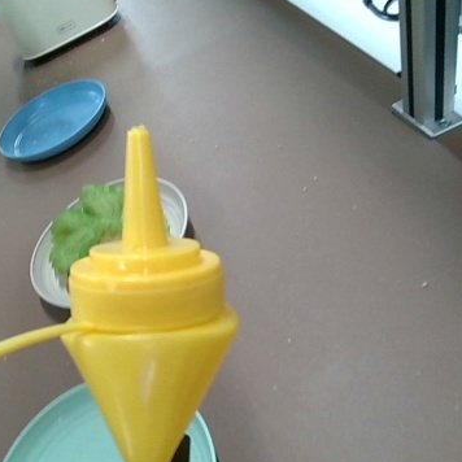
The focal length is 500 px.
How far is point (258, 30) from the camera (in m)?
0.834
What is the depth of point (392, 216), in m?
0.491
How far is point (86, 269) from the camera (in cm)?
12.0
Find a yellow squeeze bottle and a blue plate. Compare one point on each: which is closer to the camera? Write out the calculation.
Yellow squeeze bottle: at (147, 290), depth ≈ 11.2 cm
Blue plate: at (62, 114), depth ≈ 85.1 cm
Compare the depths: 11.2 < 85.1
Closer to the camera: yellow squeeze bottle
